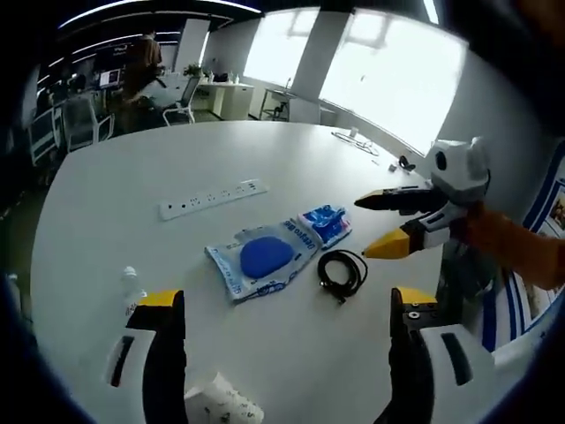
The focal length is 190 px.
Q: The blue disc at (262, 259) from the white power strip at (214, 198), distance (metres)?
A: 0.202 m
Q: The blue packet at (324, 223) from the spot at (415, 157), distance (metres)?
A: 2.039 m
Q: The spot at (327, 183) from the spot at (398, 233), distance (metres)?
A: 0.507 m
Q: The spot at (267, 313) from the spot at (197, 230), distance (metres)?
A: 0.209 m
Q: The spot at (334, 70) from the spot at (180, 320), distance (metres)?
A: 3.039 m
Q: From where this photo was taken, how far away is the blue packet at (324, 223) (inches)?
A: 17.0 in
